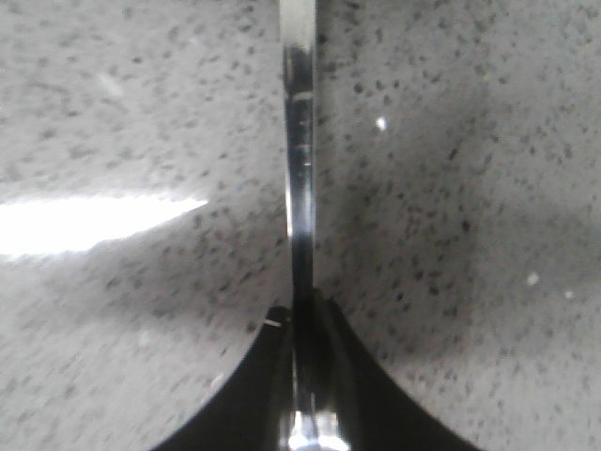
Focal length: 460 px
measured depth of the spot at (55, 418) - 5.3 in
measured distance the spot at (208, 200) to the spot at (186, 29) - 1.6 in
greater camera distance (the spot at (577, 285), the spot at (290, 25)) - the spot at (577, 285)
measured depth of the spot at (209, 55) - 4.4 in
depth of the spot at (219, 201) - 4.8 in
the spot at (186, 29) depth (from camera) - 4.3 in
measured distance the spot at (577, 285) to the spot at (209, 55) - 4.7 in
